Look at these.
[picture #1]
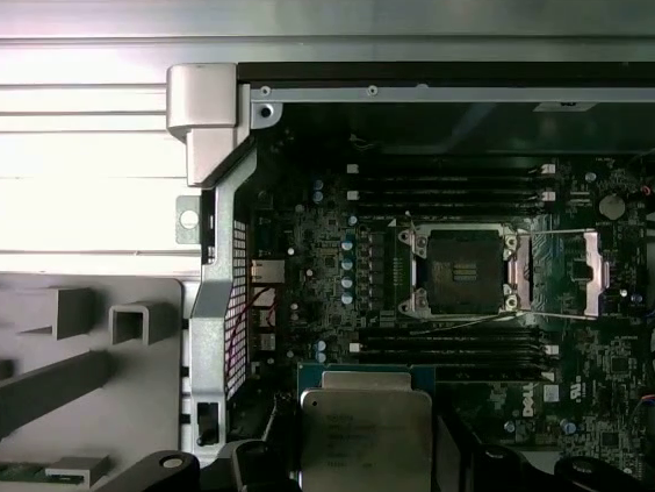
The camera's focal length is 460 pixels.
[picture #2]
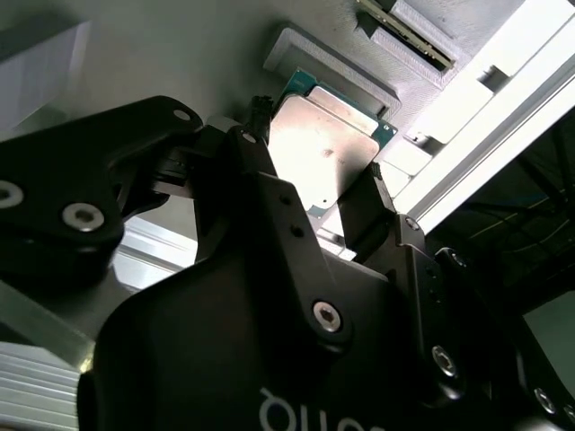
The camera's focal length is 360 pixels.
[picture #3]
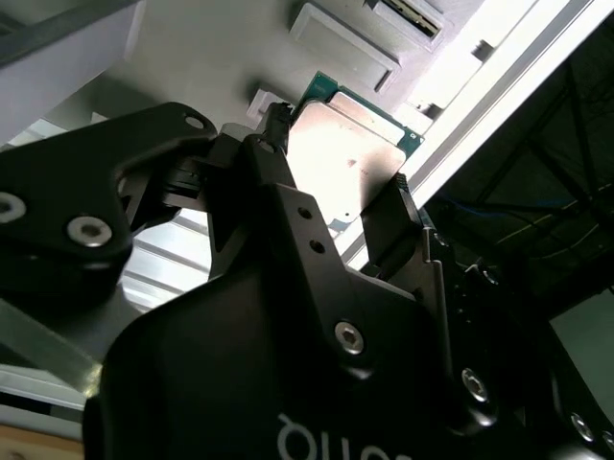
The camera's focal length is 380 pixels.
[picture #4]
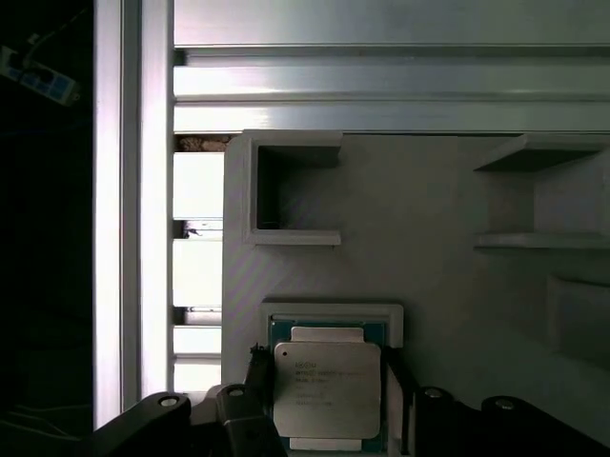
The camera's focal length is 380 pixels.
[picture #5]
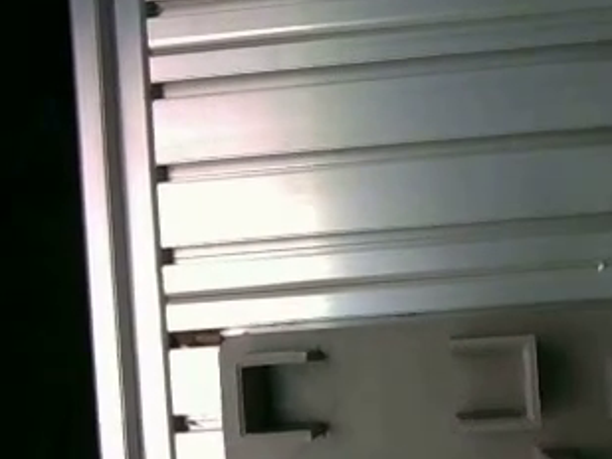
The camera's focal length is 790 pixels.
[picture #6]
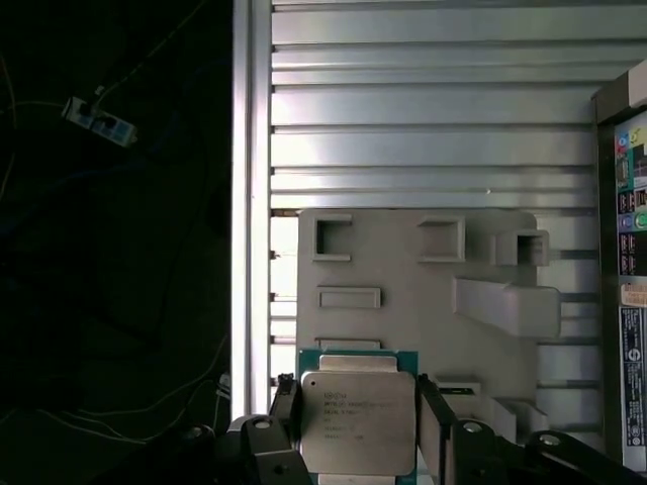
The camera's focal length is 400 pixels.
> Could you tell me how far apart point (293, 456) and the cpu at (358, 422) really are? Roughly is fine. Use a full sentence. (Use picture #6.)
The actual distance between point (293, 456) and the cpu at (358, 422) is close to 6 cm.
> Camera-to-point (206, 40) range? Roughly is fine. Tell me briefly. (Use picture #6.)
The z-distance from the camera to point (206, 40) is 122 cm.
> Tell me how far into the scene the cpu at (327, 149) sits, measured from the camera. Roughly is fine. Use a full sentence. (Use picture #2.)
Seen from the camera, the cpu at (327, 149) lies at a depth of 14 cm.
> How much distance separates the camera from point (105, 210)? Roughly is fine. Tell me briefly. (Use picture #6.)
The depth of point (105, 210) is 122 cm.
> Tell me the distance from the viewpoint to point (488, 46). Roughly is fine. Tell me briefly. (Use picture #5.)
The image puts point (488, 46) at a depth of 37 cm.
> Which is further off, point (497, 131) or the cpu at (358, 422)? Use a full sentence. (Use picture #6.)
Of point (497, 131) and the cpu at (358, 422), the one sitting further away is point (497, 131).
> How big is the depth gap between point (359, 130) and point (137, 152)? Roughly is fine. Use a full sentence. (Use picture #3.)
Behind point (137, 152), at a greater camera distance, sits point (359, 130), by 5 cm.
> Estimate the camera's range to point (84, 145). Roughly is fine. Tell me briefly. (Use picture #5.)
Looking through the camera, point (84, 145) is about 39 cm away.
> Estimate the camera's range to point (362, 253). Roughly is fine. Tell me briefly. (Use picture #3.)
By my estimate, point (362, 253) is 30 cm from the camera.
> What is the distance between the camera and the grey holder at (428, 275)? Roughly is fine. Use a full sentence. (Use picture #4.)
In camera coordinates, the grey holder at (428, 275) has a depth of 16 cm.
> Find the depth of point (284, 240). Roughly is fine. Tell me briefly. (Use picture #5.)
Point (284, 240) lies at roughly 38 cm from the camera.
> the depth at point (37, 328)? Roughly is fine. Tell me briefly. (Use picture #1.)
The camera is separated from point (37, 328) by 39 cm.
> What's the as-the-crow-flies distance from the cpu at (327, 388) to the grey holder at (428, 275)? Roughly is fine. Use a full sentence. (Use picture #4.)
Between the cpu at (327, 388) and the grey holder at (428, 275), the distance is 6 cm.
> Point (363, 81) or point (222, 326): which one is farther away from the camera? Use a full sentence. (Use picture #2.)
Checking point (363, 81) against point (222, 326), the farther from the camera turns out to be point (363, 81).
